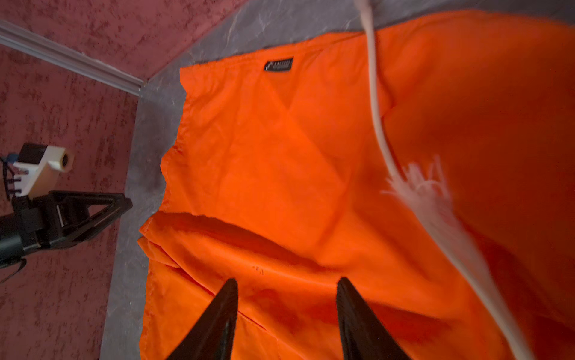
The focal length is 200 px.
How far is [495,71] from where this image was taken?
109 mm

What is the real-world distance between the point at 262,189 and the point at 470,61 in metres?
0.181

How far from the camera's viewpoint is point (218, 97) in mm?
299

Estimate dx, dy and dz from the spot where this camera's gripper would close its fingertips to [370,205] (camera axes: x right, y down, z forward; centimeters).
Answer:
(6.2, -3.0, 4.9)

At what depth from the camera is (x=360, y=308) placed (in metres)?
0.073

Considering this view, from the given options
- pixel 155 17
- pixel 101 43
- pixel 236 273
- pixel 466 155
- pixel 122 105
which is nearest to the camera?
pixel 466 155

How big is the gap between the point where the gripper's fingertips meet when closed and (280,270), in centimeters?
9.3

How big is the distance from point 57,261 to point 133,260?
0.741ft

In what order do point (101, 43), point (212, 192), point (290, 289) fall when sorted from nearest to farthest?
point (290, 289) → point (212, 192) → point (101, 43)

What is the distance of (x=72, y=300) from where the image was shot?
51.0 cm

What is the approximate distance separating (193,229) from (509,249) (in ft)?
0.932

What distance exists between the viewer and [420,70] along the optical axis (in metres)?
0.133

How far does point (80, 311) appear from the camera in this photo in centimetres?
52.2

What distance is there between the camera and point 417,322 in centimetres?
12.1

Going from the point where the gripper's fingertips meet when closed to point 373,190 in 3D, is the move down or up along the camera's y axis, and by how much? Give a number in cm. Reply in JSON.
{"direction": "up", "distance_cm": 4.0}

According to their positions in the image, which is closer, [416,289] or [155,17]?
[416,289]

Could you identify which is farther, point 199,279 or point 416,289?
point 199,279

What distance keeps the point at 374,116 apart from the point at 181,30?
0.434 m

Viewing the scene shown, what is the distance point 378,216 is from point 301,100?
122 millimetres

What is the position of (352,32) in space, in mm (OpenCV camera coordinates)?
(59, -116, 175)

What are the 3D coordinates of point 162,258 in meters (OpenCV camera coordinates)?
(-0.175, 0.112, 0.291)

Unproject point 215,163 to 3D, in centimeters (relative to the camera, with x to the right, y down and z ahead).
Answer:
(-9.7, -1.5, 28.5)

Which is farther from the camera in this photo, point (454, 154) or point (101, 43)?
point (101, 43)

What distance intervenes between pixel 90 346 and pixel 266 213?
0.714 meters

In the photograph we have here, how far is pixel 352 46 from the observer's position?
17.0 centimetres

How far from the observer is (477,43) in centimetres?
11.5

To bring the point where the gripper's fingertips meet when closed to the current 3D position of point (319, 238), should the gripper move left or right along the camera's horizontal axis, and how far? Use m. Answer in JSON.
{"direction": "right", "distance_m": 0.030}
